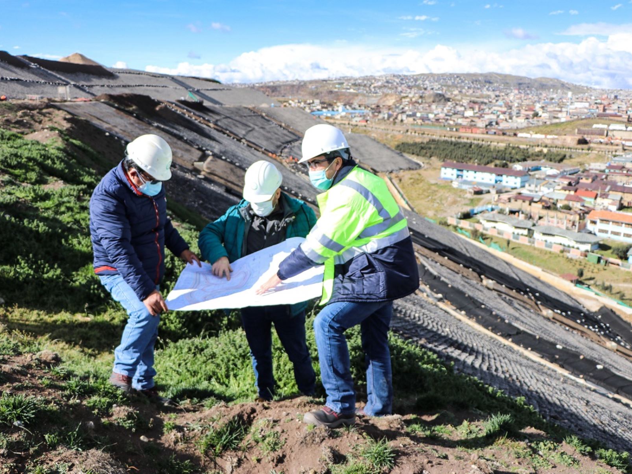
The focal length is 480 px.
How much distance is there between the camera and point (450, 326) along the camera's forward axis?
37.6ft

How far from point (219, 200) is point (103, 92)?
26.2 meters

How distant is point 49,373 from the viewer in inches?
134

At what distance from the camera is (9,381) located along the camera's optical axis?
9.86ft

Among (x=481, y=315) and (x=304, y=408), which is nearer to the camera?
(x=304, y=408)

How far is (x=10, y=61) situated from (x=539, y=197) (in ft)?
166

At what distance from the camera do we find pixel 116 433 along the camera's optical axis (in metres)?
2.84

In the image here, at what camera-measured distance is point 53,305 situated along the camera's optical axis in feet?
18.8

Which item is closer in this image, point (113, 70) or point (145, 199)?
point (145, 199)

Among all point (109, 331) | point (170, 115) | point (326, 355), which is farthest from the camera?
point (170, 115)

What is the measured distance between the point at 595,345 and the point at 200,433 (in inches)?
742

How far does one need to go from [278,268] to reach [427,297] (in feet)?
42.7

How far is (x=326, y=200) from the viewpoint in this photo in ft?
9.91

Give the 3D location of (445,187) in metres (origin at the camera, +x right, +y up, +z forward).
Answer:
(15.07, 5.78, 55.33)

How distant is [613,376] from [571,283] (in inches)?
634

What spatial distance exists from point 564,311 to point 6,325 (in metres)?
21.7

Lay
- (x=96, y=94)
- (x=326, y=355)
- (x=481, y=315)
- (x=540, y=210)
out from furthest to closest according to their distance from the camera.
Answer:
(x=540, y=210) → (x=96, y=94) → (x=481, y=315) → (x=326, y=355)

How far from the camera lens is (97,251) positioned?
3.40 meters

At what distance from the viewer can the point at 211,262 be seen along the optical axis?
3.65m

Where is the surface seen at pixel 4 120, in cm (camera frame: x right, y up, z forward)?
(-972, 365, 1485)

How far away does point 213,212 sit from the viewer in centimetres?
1553

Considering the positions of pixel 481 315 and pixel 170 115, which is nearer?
pixel 481 315

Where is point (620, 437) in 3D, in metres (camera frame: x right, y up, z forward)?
(4.26, -2.81, 6.65)
